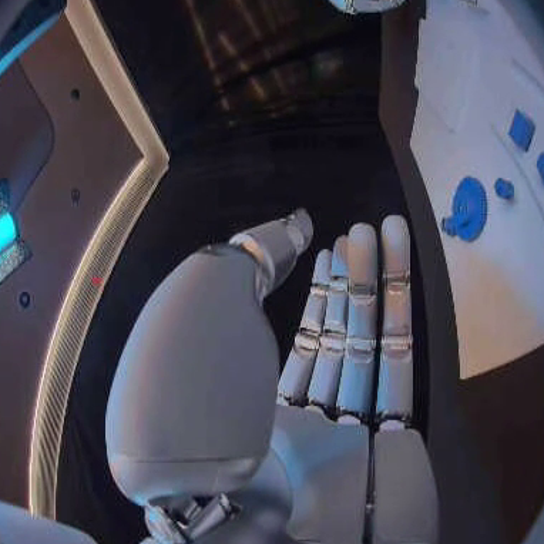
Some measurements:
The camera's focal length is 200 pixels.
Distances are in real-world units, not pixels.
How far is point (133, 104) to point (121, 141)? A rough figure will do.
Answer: Roughly 0.3 m.
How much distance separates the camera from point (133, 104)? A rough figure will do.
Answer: Somewhere near 1.4 m.
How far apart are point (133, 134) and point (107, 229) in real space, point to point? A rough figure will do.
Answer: My estimate is 0.8 m.
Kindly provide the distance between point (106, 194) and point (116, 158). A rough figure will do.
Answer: 0.3 m
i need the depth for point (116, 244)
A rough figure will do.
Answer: Maybe 1.4 m.
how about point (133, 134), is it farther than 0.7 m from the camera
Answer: yes
